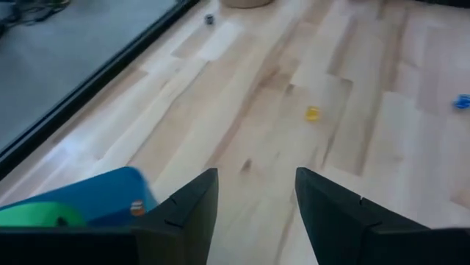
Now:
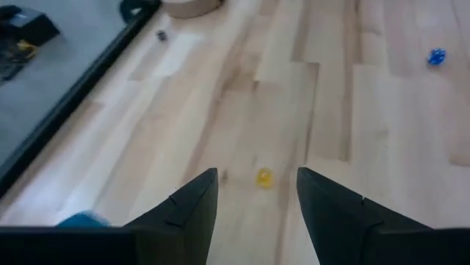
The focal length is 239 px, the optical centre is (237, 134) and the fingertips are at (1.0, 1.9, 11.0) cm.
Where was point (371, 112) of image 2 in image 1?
[391, 138]
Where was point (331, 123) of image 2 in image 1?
[352, 139]
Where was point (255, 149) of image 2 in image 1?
[278, 147]
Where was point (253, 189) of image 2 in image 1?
[271, 181]
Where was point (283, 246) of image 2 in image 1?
[288, 235]
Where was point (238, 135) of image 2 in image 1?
[266, 130]
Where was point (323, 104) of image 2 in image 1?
[348, 120]
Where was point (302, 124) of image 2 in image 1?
[325, 135]
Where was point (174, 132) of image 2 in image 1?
[208, 115]
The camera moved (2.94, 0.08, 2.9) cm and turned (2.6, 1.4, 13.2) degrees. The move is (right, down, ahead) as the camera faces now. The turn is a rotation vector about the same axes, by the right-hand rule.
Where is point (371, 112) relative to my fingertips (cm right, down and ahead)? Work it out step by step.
Match in image 1: (391, 138)
Lens distortion: small
Without the rotation = (391, 138) rotated by (-2.6, -1.4, -13.2) degrees = (381, 115)
Parallax in x = 381 - 371 = 10 px
Pixels from centre = 381 - 237 = 144 px
Depth = (focal length * move right - pixels from centre * move ahead) / parallax = (239 * 2.94 - 144 * 2.9) / 10 = (702.66 - 417.6) / 10 = 285.06 / 10 = 28.5 cm
Right of the camera: about 16.3 cm
Down from the camera: about -2.6 cm
From the fingertips = (right, down, depth) - fingertips = (16.3, -2.6, 28.5) - (1.0, 1.9, 11.0) = (15.3, -4.5, 17.5) cm
Between the fingers? no
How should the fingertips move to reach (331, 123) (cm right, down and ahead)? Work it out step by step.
Match in image 1: (352, 139)
Lens distortion: small, but the point shifts too little to triangulate reliably
Depth: about 27.7 cm
Right of the camera = (x - centre x) * depth / focal length = (331 - 237) * 27.7 / 239 = 10.9 cm
Down from the camera = (y - centre y) * depth / focal length = (123 - 134) * 27.7 / 239 = -1.3 cm
From the fingertips = (right, down, depth) - fingertips = (10.9, -1.3, 27.7) - (1.0, 1.9, 11.0) = (9.9, -3.2, 16.7) cm
Between the fingers? no
